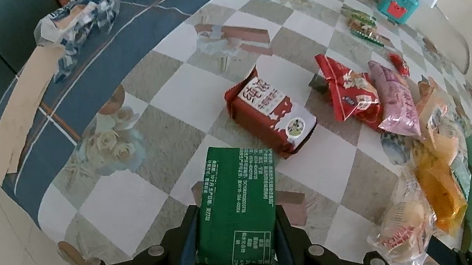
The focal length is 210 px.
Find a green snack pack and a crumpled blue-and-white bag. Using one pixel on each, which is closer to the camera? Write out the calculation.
Green snack pack: at (238, 202), depth ≈ 10.7 cm
Crumpled blue-and-white bag: at (78, 20), depth ≈ 16.8 cm
Comparison: 10.7 < 16.8
Closer: green snack pack
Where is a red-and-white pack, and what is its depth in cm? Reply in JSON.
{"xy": [270, 112], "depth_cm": 16.3}
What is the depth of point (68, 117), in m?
0.182
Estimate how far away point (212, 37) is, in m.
0.223
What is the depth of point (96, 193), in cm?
15.9
